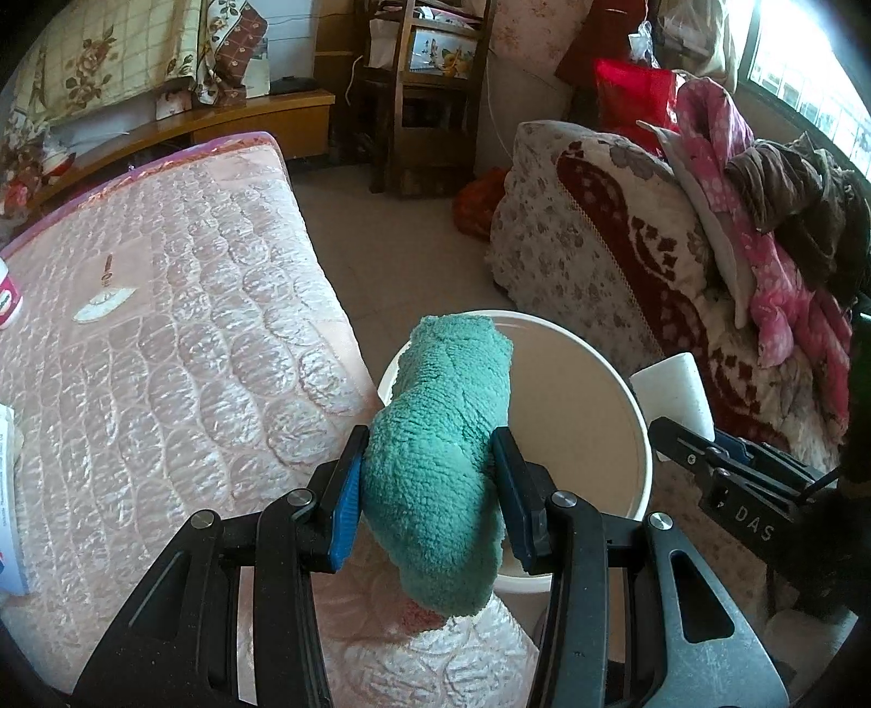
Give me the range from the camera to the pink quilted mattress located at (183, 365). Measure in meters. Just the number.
0.154
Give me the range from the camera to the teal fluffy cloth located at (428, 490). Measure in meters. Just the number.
0.089
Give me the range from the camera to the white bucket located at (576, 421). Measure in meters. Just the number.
0.367
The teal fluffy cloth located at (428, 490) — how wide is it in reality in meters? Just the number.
0.040
